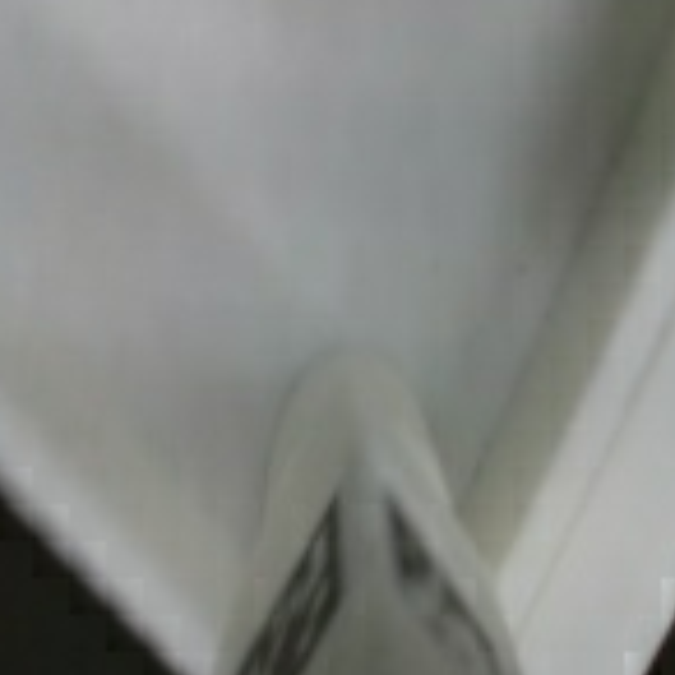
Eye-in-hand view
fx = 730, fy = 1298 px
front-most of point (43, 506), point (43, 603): point (43, 506)
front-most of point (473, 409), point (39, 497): point (39, 497)
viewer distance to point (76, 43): 134 millimeters
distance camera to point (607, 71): 135 millimeters
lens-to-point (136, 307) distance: 140 millimeters
